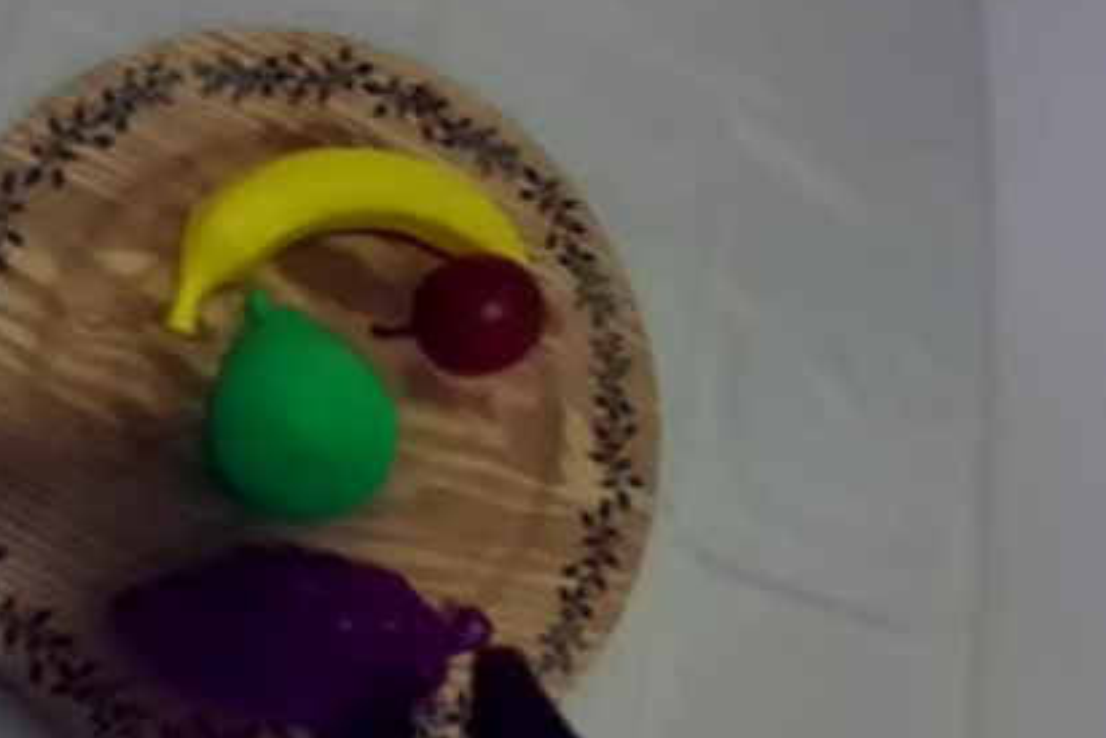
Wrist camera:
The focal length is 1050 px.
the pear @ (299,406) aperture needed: 64 millimeters.
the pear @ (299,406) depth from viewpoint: 337 millimeters.
